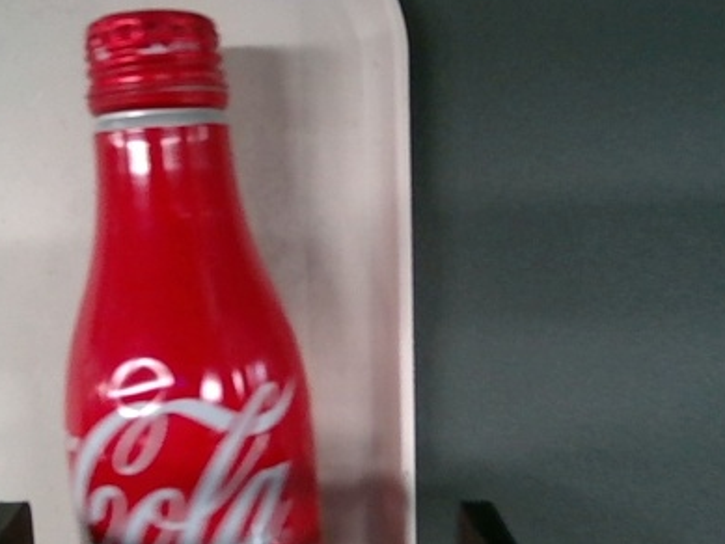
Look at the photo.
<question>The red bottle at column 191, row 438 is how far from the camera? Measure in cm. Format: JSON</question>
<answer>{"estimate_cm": 12.7}</answer>
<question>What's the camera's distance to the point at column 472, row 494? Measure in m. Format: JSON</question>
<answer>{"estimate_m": 0.194}</answer>
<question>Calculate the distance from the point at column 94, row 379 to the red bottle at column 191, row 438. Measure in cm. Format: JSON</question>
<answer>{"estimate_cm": 2.2}</answer>
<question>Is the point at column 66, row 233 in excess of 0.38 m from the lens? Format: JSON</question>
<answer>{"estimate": false}</answer>
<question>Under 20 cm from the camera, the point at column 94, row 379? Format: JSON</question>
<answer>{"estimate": true}</answer>
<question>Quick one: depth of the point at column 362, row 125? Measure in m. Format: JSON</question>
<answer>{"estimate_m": 0.178}</answer>
